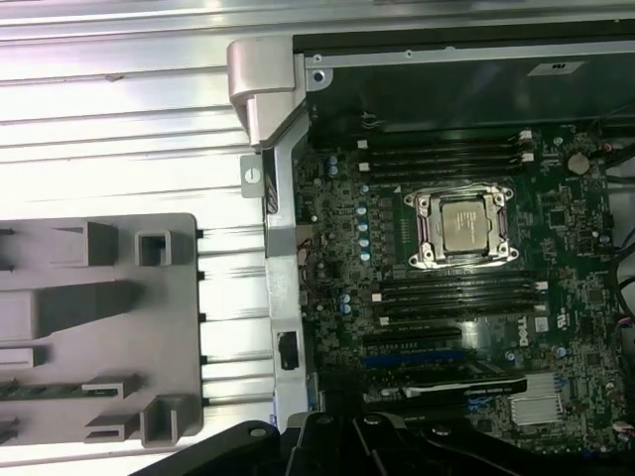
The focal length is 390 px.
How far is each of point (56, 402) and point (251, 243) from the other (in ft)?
0.756

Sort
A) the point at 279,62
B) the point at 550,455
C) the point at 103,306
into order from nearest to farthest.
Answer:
the point at 279,62 → the point at 103,306 → the point at 550,455

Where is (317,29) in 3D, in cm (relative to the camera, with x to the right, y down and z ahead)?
(0.2, -21.0, 38.2)

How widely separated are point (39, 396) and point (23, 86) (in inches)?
11.44

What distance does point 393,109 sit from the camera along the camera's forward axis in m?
0.305

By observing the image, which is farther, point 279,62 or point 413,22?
point 413,22

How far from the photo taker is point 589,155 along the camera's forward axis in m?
0.365

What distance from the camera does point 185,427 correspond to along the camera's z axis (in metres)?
0.340

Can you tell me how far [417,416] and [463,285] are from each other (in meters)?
0.125

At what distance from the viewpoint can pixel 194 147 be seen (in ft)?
1.237

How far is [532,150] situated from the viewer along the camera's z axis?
351 millimetres

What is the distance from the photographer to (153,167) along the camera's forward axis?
1.232 feet

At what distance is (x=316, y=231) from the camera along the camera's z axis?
0.358m

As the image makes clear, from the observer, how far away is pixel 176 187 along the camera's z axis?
1.230 ft

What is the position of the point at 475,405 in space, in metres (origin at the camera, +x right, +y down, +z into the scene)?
(0.142, 0.143, 0.346)

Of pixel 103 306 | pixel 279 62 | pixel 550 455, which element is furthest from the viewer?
pixel 550 455

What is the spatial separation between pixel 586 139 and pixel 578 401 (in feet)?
0.801

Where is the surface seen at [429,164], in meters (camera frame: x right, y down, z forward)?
(0.104, -0.074, 0.362)

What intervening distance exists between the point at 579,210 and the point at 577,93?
11.8 cm

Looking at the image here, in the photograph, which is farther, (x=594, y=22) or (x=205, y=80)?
(x=205, y=80)

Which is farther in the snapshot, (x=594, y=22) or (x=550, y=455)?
(x=550, y=455)

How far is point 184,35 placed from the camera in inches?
15.00

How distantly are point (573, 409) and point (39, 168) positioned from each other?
0.551 m
